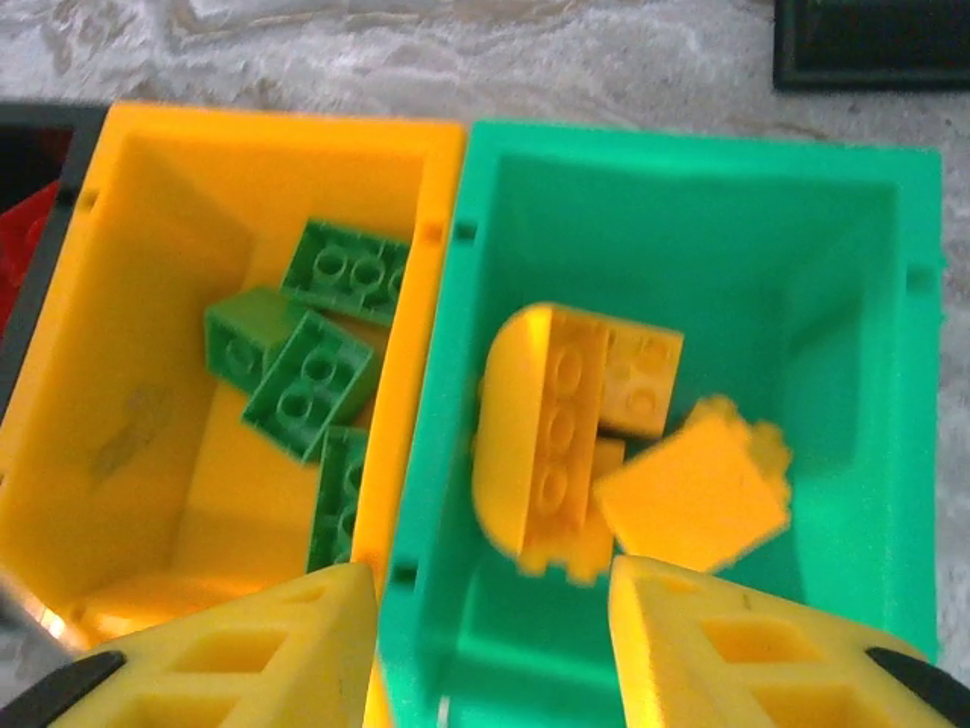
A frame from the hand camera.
- the yellow bin at 138,304 camera depth: 20cm
- the green bin at 849,304 left-right offset from the gripper axis: right: 10cm
- fingertip approach distance the green bin at 849,304: 8cm
- the yellow bin at 138,304 sideways correction: left: 12cm
